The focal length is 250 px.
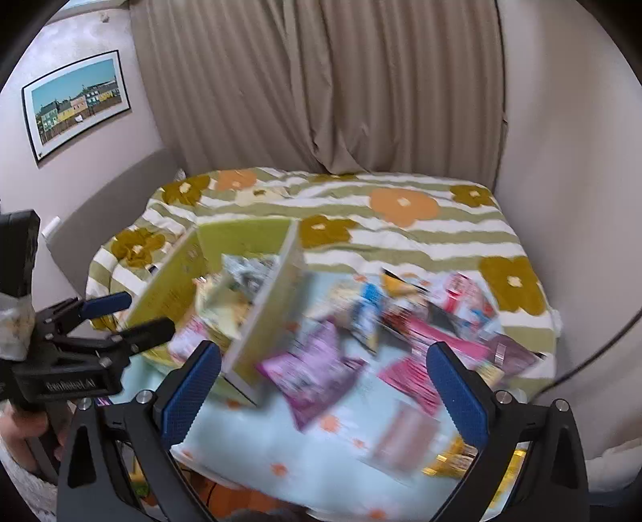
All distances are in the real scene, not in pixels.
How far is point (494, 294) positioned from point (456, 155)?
94.4 centimetres

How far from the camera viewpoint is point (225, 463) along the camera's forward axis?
0.823 feet

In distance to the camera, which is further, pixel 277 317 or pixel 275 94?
pixel 275 94

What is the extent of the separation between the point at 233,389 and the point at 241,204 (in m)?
0.979

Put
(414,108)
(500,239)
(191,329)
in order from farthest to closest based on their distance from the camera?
(414,108)
(500,239)
(191,329)

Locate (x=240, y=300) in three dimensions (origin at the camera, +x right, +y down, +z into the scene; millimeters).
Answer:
(-117, 38, 344)

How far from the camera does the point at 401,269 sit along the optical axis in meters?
0.729

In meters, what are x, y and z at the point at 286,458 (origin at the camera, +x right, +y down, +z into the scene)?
(-0.047, 0.245, 0.258)

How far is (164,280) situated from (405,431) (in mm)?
480

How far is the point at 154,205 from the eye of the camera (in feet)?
3.360

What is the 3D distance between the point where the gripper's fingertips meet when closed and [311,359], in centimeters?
17.1

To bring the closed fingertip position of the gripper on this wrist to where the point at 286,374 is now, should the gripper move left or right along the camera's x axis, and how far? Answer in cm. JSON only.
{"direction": "left", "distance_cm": 4.4}

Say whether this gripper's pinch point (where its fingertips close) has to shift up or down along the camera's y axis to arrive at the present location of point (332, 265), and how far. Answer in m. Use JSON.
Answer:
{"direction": "up", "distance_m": 0.062}

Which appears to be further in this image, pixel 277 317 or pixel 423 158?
pixel 423 158

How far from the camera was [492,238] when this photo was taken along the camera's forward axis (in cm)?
73.5

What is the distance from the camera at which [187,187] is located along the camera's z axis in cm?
115.9

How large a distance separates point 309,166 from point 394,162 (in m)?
0.510

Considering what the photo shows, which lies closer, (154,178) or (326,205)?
(326,205)

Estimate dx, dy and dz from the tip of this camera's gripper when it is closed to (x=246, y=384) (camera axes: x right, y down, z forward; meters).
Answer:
(-0.096, 0.103, 0.152)

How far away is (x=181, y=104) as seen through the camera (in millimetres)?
1085

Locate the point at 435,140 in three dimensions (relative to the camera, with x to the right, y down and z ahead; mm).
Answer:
(629, -736, 1106)

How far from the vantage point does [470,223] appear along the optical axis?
2.669 ft

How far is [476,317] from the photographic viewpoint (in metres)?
0.314

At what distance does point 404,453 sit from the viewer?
0.242 metres

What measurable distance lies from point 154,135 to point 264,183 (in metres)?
0.937

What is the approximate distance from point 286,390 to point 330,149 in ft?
3.828

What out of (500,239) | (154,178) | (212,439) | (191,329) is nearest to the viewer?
(212,439)
